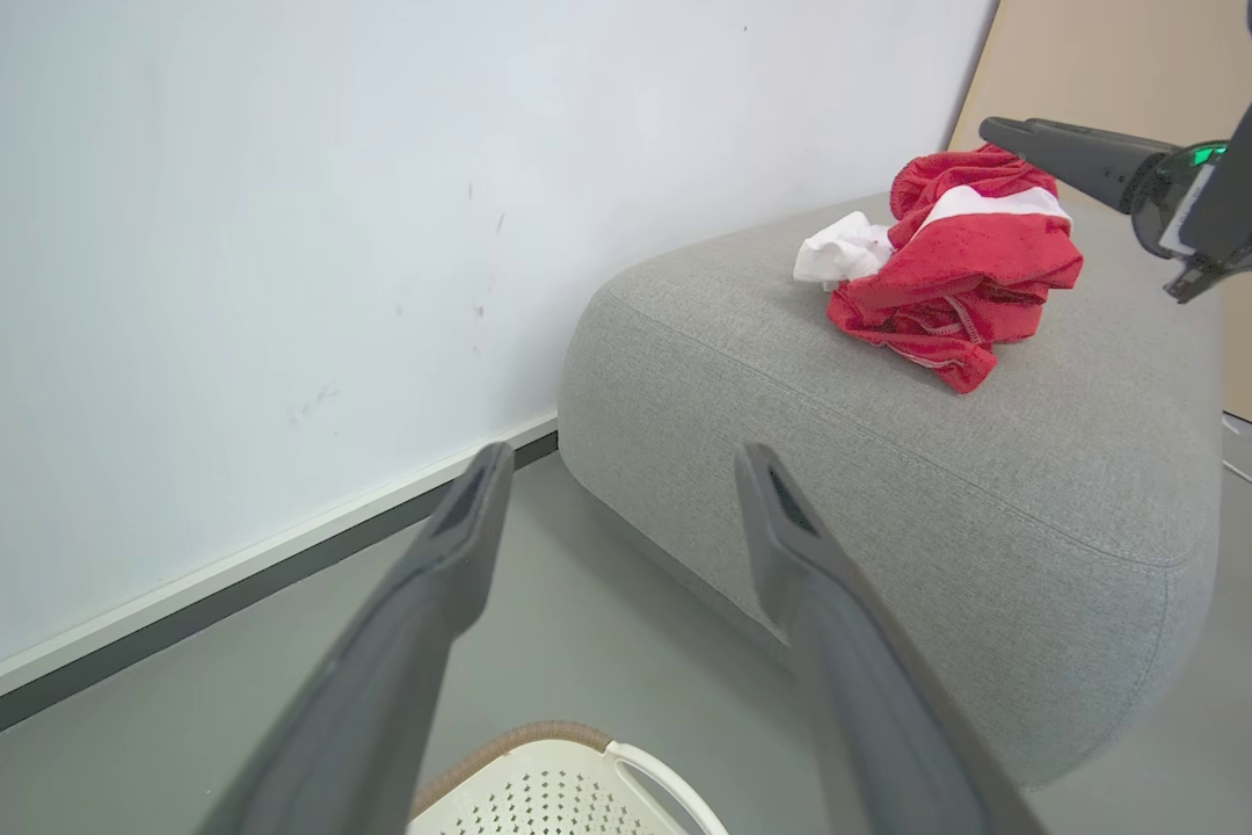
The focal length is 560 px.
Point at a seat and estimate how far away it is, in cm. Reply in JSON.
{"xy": [918, 486], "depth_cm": 39.4}
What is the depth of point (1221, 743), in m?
0.56
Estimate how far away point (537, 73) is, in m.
0.54
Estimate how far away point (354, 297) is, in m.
0.53
